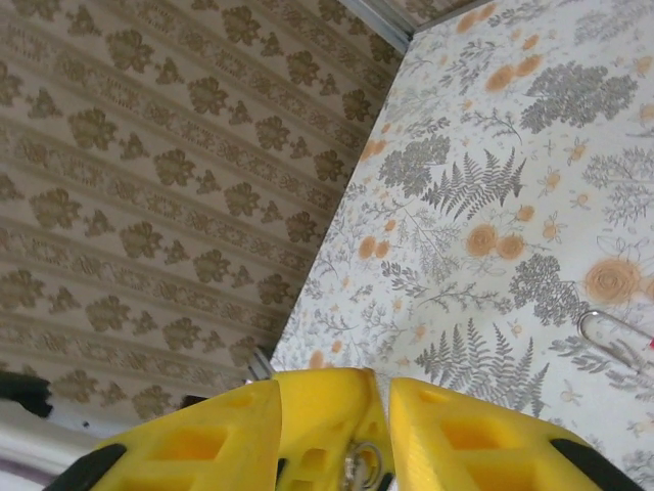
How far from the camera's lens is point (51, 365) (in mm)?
669

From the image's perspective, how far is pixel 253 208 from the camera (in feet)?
2.571

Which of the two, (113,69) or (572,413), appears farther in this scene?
(113,69)

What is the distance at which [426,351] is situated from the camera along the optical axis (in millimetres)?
468

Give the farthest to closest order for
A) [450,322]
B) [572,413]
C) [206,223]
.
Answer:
[206,223]
[450,322]
[572,413]

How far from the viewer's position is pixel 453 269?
1.583 ft

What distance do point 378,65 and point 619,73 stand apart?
53.3 cm

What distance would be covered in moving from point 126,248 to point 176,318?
0.525 ft

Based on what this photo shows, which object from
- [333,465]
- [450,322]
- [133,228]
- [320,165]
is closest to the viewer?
[333,465]

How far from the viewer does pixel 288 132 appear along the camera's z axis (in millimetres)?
789

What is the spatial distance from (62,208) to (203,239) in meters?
0.230

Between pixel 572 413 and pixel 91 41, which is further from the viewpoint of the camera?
pixel 91 41

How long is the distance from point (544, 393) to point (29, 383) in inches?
18.99

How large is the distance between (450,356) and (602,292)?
6.49 inches

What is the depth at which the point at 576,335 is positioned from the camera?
1.121 feet

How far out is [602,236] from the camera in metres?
0.355

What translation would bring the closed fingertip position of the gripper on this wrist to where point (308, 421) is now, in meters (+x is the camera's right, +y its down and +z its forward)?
(-0.009, 0.025, 0.043)

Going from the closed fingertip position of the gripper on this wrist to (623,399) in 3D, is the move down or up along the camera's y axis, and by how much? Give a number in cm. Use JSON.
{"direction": "down", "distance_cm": 8.1}

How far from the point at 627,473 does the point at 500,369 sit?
0.122m

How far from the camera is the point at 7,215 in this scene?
0.607 meters

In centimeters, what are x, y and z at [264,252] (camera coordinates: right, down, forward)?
(-13.3, 1.4, 80.8)

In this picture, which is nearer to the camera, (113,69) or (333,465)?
(333,465)

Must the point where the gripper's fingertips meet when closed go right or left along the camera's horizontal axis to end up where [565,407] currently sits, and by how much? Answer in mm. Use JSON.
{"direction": "right", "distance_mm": 195}

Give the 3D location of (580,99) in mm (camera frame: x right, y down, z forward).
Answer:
(270, -156, 424)

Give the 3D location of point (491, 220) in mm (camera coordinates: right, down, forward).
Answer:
(187, -29, 463)

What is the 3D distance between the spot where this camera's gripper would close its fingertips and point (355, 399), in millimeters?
48

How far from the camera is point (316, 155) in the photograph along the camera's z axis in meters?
0.824
